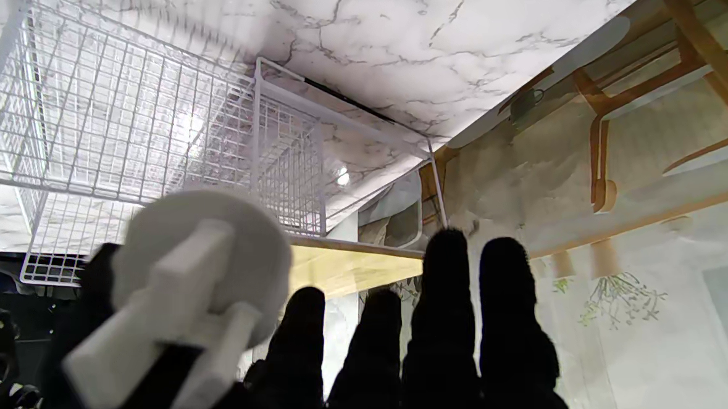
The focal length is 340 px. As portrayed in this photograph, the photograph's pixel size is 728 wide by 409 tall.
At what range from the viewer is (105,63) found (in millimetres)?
307

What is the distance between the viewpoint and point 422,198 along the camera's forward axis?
0.885 metres

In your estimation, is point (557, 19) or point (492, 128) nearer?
point (557, 19)

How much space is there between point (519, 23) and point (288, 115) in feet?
0.778

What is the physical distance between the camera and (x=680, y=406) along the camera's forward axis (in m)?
0.344

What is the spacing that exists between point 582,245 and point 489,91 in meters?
0.264

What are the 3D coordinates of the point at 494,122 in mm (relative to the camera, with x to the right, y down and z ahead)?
(274, -171, 715)

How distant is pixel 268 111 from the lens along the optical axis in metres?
0.355

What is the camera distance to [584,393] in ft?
1.397

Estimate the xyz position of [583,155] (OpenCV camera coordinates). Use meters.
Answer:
(0.336, -0.074, 0.520)

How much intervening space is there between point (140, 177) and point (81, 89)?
197mm

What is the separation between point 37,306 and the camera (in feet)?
3.250

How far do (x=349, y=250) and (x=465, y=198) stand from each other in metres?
0.485

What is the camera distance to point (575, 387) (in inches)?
17.24

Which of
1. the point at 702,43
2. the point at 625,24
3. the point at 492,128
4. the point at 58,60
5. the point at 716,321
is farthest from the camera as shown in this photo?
the point at 492,128

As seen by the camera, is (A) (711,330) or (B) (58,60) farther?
(A) (711,330)

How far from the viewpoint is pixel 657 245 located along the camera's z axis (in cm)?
40.1

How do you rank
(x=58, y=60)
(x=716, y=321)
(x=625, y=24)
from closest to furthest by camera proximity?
1. (x=58, y=60)
2. (x=716, y=321)
3. (x=625, y=24)

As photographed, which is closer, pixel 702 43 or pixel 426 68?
pixel 426 68

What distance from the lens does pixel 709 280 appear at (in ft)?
1.154

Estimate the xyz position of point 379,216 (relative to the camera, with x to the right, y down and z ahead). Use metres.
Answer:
(0.048, 0.039, 1.047)

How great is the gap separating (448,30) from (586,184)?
0.339m

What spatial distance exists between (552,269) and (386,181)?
0.294 m
